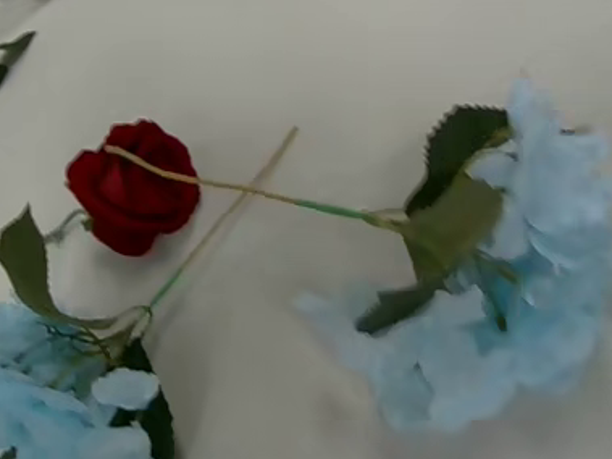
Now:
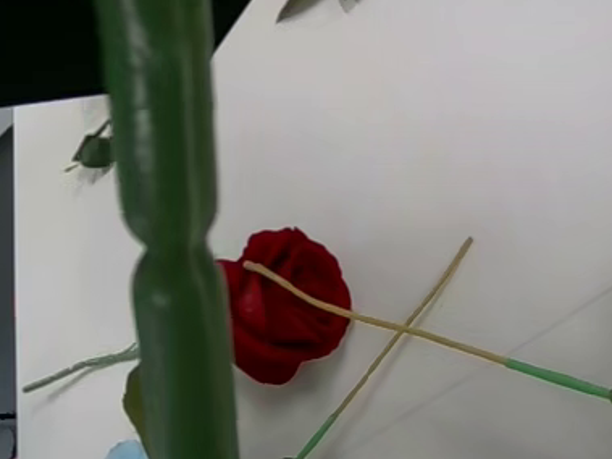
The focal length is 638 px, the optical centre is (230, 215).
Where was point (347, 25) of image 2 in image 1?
out of view
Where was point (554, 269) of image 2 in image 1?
[354, 147]
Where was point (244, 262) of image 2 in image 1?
[105, 147]
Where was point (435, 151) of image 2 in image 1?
[274, 62]
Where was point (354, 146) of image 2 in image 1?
[211, 61]
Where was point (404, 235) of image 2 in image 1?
[245, 130]
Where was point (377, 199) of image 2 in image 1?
[226, 103]
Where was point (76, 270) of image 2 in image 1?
out of view
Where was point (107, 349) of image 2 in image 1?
out of view
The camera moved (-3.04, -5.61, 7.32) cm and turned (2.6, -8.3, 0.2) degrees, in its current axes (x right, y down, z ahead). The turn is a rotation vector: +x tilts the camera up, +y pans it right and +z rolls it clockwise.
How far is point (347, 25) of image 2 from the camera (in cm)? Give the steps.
Same point in image 1: out of view, so can't triangulate
Estimated depth ≈ 55.0 cm
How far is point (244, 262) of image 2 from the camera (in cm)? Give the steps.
Same point in image 1: (105, 147)
Lens distortion: small
Corrected for the turn = (105, 147) rotated by (-2.6, 8.3, -0.2) degrees = (199, 177)
Parallax in y = 177 - 262 = -85 px
Pixels from centre = 177 - 215 = -38 px
Depth = (focal length × move down - pixels from centre × move ahead) / parallax = (638 × (-5.61) - (-38) × 7.32) / (-85) = (-3579.18 - (-278.16)) / (-85) = -3301.02 / (-85) = 38.8 cm
